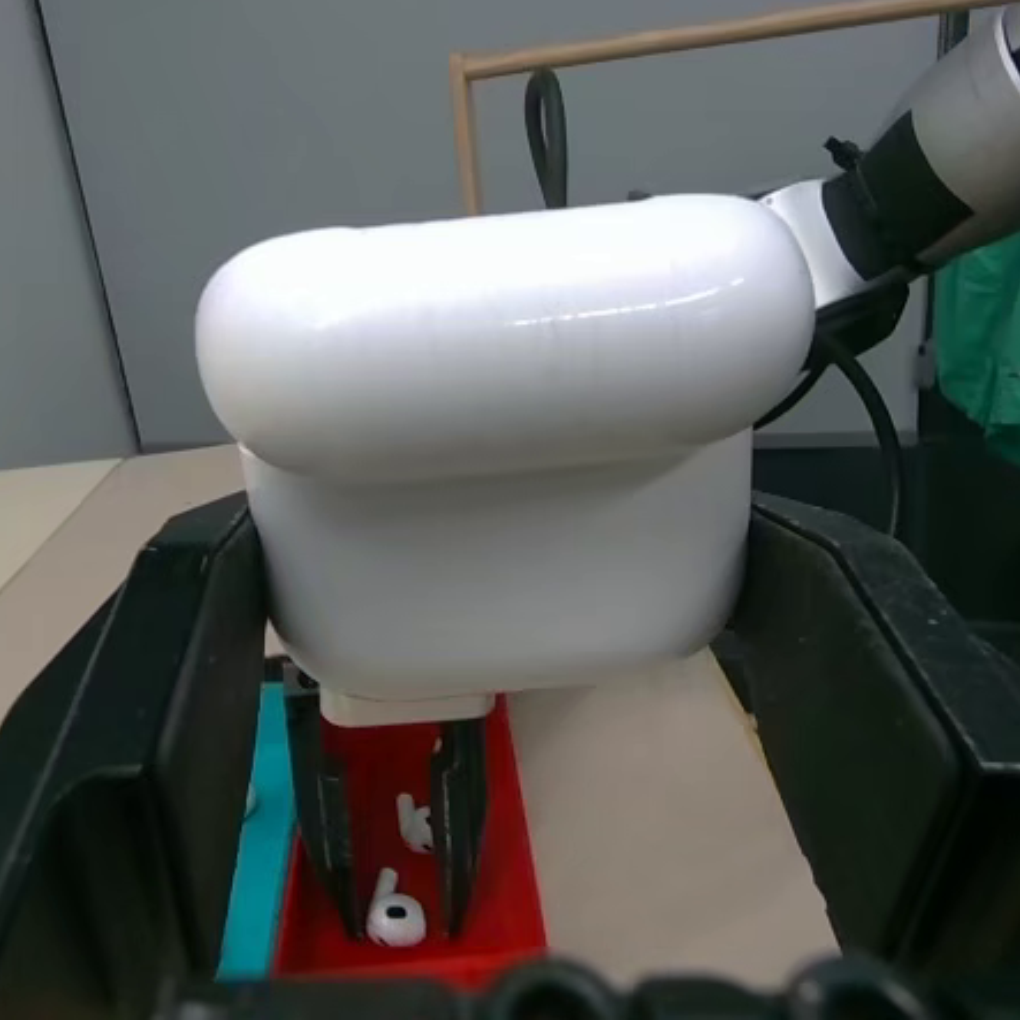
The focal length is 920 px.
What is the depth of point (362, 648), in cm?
9.2
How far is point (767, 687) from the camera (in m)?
0.09
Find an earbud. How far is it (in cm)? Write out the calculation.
Location: (394, 922)
Opposite edges: (396, 871), (396, 945)
Apparent span = 945 - 871 = 74 px
Actual span ≈ 2.2 cm
Depth = focal length * actual span / apparent span = 920 * 2.2 / 74 = 27.4 cm
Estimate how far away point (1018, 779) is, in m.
0.06
